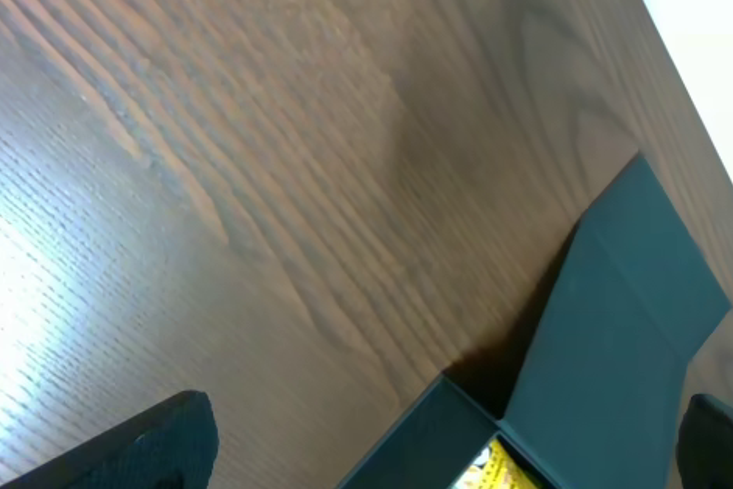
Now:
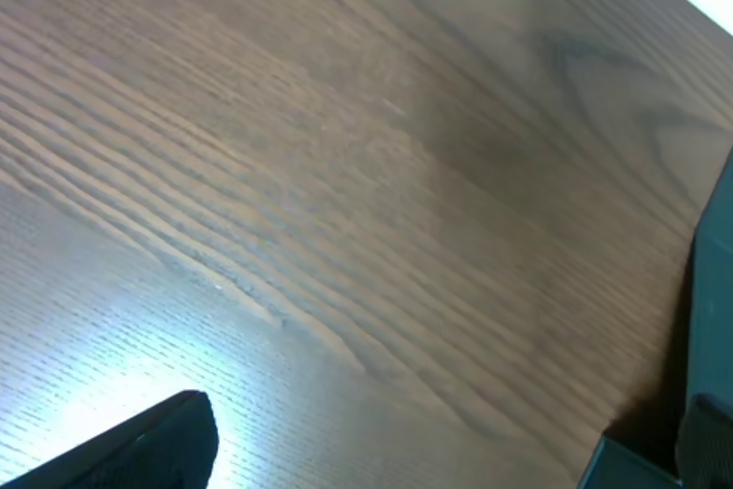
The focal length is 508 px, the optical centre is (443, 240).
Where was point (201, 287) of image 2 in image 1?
[64, 91]
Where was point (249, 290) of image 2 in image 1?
[122, 116]
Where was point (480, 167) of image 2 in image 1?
[409, 82]
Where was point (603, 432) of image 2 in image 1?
[442, 370]
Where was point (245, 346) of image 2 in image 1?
[98, 174]
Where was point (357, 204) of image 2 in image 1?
[272, 69]
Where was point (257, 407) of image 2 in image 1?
[94, 244]
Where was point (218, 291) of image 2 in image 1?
[84, 104]
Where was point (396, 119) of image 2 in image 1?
out of view
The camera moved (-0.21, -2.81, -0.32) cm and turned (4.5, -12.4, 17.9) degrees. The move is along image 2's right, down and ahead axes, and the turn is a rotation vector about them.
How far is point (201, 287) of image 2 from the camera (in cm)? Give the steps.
Match in image 1: (64, 91)
Lens distortion: small
Without the rotation = (64, 91) rotated by (-4.5, 12.4, -17.9) degrees = (198, 239)
Disparity in y = 239 - 287 = -48 px
Pixels from centre = 239 - 240 = -1 px
Depth = (focal length * move down - pixels from centre * move ahead) / disparity = (508 * (-2.81) - (-1) * (-0.32)) / (-48) = (-1427.48 - 0.32) / (-48) = -1427.8 / (-48) = 29.7 cm
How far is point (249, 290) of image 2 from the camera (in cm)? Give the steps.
Match in image 1: (122, 116)
Lens distortion: small
Without the rotation = (122, 116) rotated by (-4.5, 12.4, -17.9) degrees = (246, 244)
Disparity in y = 244 - 290 = -46 px
Pixels from centre = 244 - 240 = 4 px
Depth = (focal length * move down - pixels from centre * move ahead) / disparity = (508 * (-2.81) - 4 * (-0.32)) / (-46) = (-1427.48 - (-1.28)) / (-46) = -1426.2 / (-46) = 31.0 cm
